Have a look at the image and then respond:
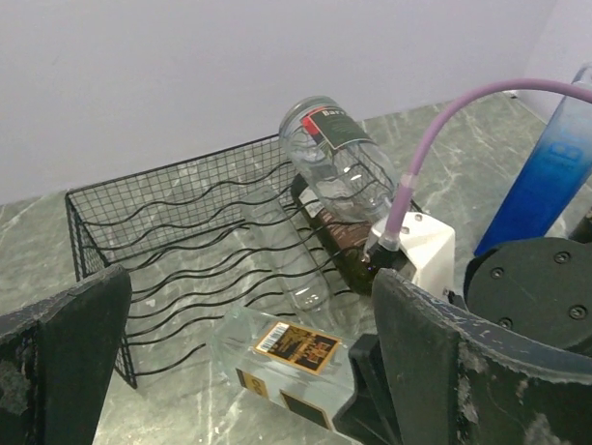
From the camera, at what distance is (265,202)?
0.677 m

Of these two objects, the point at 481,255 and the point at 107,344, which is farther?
the point at 481,255

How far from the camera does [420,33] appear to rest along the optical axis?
745 millimetres

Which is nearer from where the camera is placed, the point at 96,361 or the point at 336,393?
the point at 96,361

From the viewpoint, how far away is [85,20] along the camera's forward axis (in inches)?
20.92

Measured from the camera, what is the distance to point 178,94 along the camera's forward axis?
2.135 feet

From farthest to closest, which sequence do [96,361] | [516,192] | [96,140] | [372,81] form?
1. [372,81]
2. [96,140]
3. [516,192]
4. [96,361]

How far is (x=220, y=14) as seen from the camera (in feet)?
1.943

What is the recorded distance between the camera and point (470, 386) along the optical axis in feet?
0.270

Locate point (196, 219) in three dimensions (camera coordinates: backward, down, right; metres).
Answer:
(-0.650, -0.005, -0.158)

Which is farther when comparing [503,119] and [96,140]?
[503,119]

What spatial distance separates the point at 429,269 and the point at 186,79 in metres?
0.516

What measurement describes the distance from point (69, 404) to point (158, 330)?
455 millimetres

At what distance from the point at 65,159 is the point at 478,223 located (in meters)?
0.666

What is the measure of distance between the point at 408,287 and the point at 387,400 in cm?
16.9

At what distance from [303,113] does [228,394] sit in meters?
0.344

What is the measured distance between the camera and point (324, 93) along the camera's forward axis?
0.757 m

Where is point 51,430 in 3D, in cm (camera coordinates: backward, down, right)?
(-8.9, 4.6, -5.5)

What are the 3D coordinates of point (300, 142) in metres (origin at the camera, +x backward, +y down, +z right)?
(-0.501, -0.095, 0.005)

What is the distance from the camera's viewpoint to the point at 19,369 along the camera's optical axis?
76mm

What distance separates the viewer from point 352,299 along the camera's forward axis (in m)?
0.566

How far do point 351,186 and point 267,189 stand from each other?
0.866ft

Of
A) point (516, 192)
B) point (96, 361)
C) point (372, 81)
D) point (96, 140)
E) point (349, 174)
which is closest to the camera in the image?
point (96, 361)
